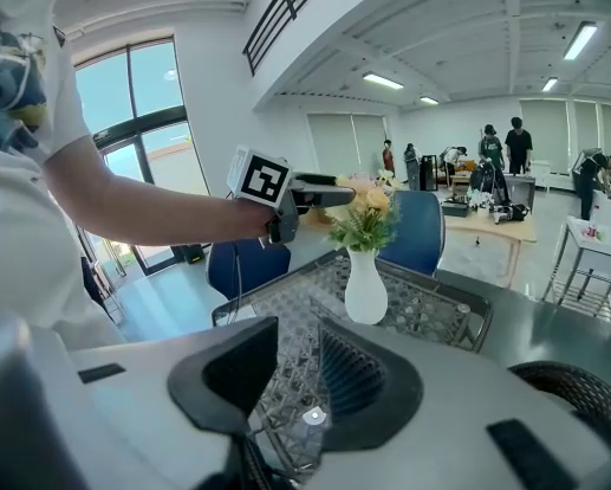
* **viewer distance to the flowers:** 29.9 cm
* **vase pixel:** (365,290)
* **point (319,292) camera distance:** 59.8 cm
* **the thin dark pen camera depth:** thin dark pen not visible
